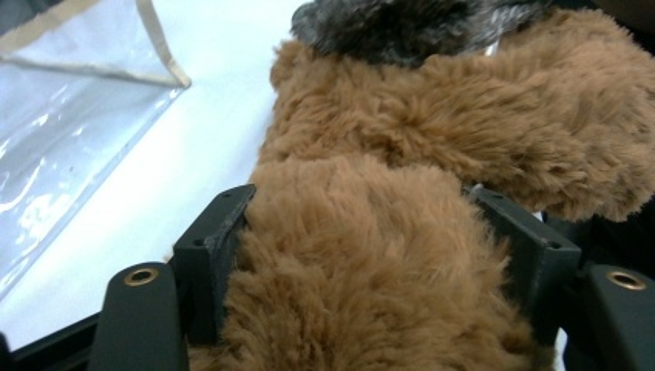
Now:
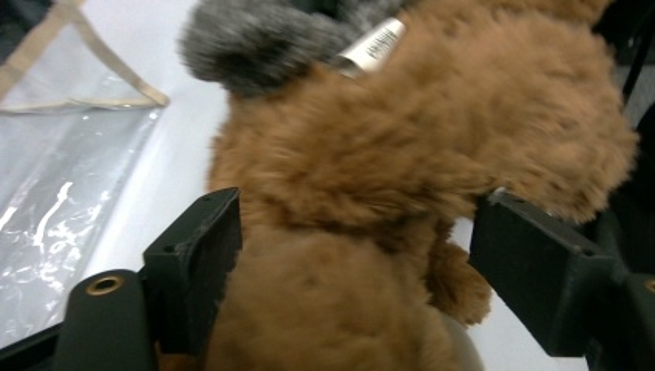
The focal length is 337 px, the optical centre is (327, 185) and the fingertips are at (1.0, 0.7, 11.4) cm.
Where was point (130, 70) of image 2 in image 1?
[166, 44]
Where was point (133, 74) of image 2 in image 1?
[167, 49]
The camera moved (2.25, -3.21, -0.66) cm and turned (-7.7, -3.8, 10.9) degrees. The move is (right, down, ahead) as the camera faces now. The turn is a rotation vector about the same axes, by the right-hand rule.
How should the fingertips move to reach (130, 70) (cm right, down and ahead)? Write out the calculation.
Match in image 1: (166, 44)
Lens distortion: small
Corrected for the turn = (166, 44) rotated by (7.7, 3.8, -10.9) degrees = (155, 26)
Parallax in y = 26 - 70 = -44 px
Pixels from centre = 26 - 185 = -159 px
Depth = (focal length × move down - pixels from centre × move ahead) / parallax = (337 × (-3.21) - (-159) × (-0.66)) / (-44) = (-1081.77 - 104.94) / (-44) = -1186.71 / (-44) = 27.0 cm
Right of the camera ≈ -16.0 cm
Down from the camera ≈ -9.4 cm
Offset = (right, down, depth) - fingertips = (-16.0, -9.4, 27.0) - (1.0, 0.7, 11.4) = (-17.0, -10.1, 15.6) cm
Is that point where the fingertips would close? no
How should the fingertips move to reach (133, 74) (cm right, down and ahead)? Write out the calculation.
Match in image 1: (167, 49)
Lens distortion: small
Corrected for the turn = (167, 49) rotated by (7.7, 3.8, -10.9) degrees = (158, 31)
Parallax in y = 31 - 74 = -43 px
Pixels from centre = 31 - 185 = -154 px
Depth = (focal length × move down - pixels from centre × move ahead) / parallax = (337 × (-3.21) - (-154) × (-0.66)) / (-43) = (-1081.77 - 101.64) / (-43) = -1183.41 / (-43) = 27.5 cm
Right of the camera ≈ -16.1 cm
Down from the camera ≈ -9.1 cm
Offset = (right, down, depth) - fingertips = (-16.1, -9.1, 27.5) - (1.0, 0.7, 11.4) = (-17.1, -9.8, 16.1) cm
Is that point where the fingertips would close? no
